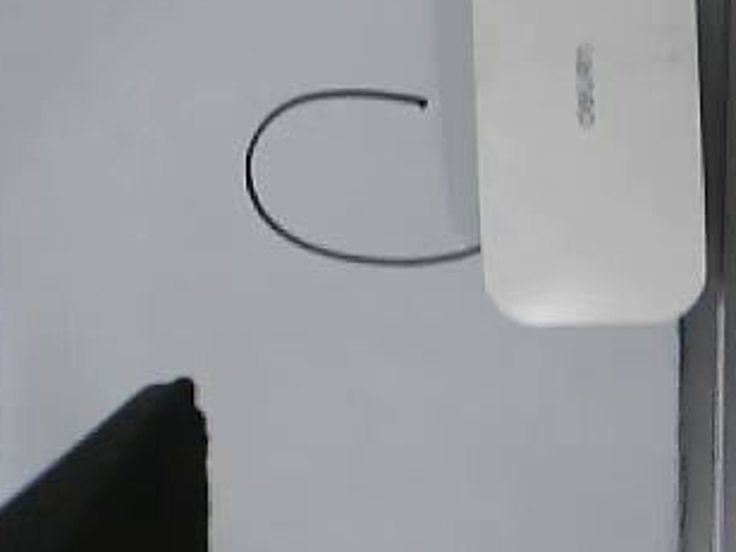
1. Is the eraser at (589, 87) less than 28 in out from the lens? (yes/no)
yes
2. How far into the scene is the spot at pixel (584, 390), counting from the camera in inches?
~13 in
3. What's the camera's distance to the spot at pixel (173, 146) in inches?
~15 in
4. Give the depth of the spot at pixel (393, 479) relative to the camera. [inches]
~14 in
5. distance camera the spot at pixel (586, 51)
[inches]
~12 in
6. How far into the scene is the spot at pixel (500, 426), counting from the camera in inches?
~14 in
